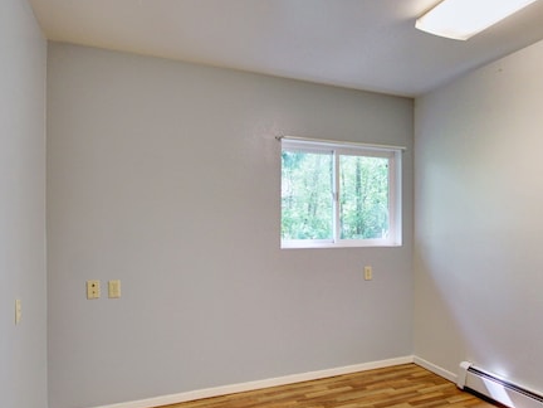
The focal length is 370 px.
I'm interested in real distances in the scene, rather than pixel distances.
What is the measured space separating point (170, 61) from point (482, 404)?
3337mm

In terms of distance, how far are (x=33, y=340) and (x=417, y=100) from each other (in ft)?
11.4

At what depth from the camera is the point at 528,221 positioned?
2363 millimetres

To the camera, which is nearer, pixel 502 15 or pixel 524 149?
pixel 502 15

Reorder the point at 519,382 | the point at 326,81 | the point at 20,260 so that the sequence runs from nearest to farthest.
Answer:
1. the point at 20,260
2. the point at 519,382
3. the point at 326,81

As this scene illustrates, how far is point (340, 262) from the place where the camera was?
3143 mm

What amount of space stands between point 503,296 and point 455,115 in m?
1.48

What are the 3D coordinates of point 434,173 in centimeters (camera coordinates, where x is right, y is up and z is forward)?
(146, 27, 320)

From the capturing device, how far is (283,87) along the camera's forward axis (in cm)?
304

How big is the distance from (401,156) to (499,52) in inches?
45.5

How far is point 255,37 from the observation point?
2.39 meters

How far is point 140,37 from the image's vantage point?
243cm

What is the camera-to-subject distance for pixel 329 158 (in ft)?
10.7

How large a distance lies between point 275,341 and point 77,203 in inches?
69.5

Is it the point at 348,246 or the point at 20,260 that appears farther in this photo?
the point at 348,246

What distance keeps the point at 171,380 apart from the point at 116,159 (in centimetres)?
162

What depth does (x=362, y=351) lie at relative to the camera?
3172 mm

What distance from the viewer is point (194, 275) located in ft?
8.93

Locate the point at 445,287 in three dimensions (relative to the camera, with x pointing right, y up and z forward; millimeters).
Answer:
(1496, -719, 3017)

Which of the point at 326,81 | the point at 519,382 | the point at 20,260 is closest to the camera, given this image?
the point at 20,260

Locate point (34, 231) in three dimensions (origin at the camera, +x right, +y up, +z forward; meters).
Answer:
(-1.36, -0.16, 2.20)

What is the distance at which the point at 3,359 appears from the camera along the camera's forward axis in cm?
161

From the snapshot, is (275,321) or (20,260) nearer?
(20,260)
